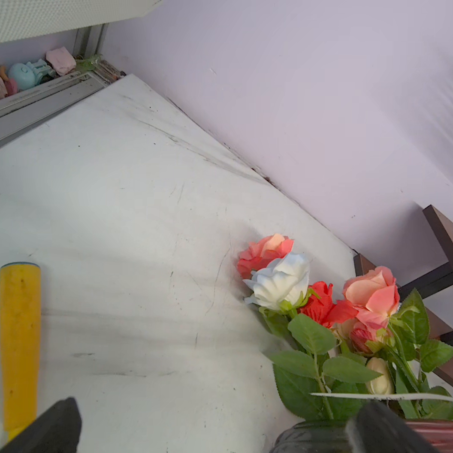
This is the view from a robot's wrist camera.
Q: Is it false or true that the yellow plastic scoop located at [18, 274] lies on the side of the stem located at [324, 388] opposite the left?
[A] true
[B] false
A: [B]
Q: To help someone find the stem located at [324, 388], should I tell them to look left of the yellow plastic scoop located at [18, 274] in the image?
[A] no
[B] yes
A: [A]
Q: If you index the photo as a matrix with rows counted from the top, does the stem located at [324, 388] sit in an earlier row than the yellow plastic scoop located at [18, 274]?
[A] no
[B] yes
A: [A]
